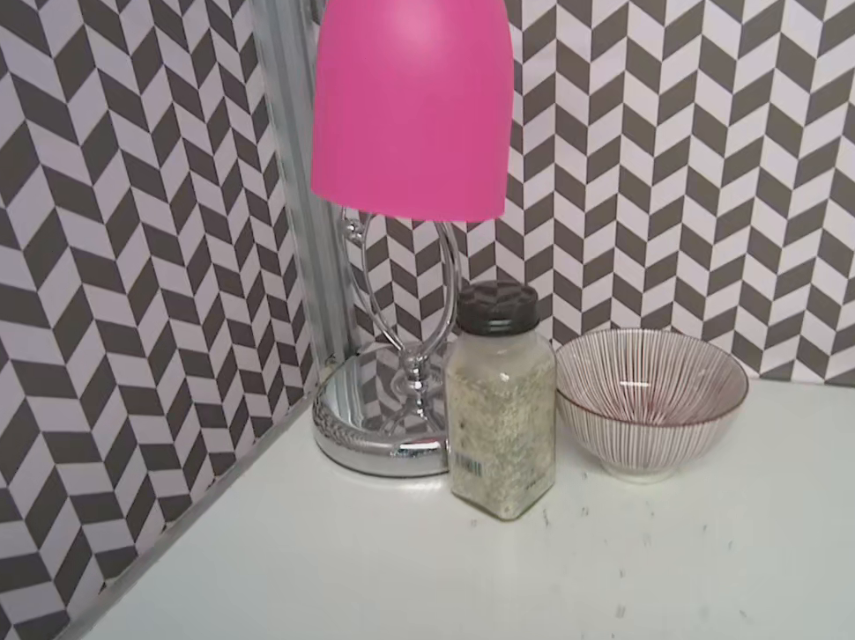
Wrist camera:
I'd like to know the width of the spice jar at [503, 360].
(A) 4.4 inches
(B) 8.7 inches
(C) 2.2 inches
(C) 2.2 inches
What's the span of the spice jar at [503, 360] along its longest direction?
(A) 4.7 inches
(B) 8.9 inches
(A) 4.7 inches
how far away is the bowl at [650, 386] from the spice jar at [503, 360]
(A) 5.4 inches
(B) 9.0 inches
(A) 5.4 inches
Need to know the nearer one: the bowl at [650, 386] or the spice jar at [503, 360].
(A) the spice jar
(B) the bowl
(A) the spice jar
